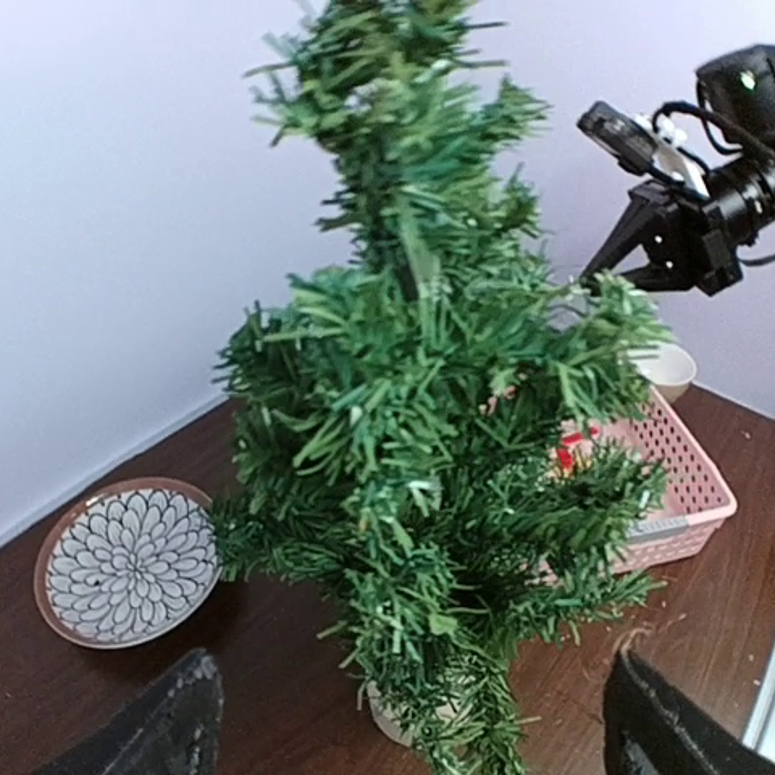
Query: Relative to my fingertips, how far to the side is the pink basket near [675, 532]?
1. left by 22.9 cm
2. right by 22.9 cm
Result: 2
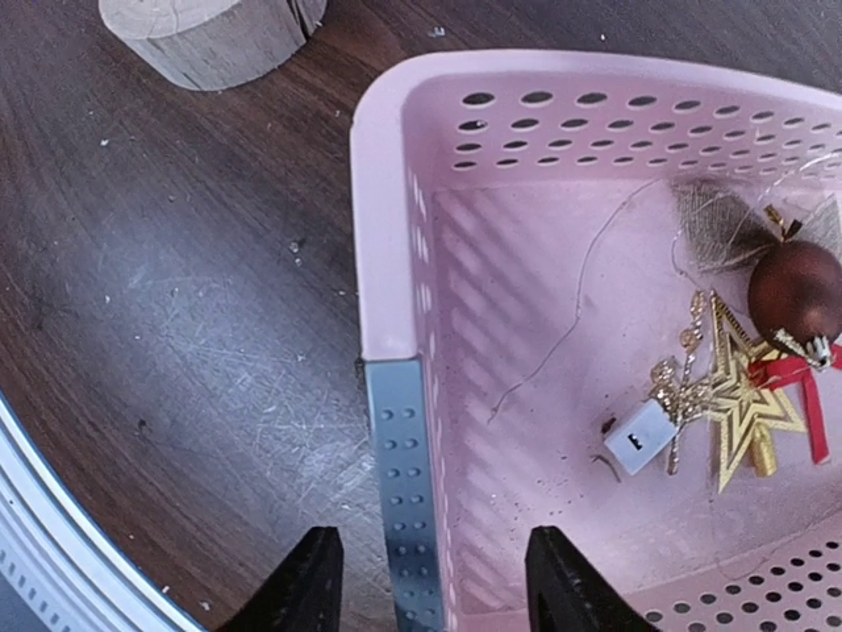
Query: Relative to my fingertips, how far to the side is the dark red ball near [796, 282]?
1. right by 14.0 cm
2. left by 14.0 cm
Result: 1
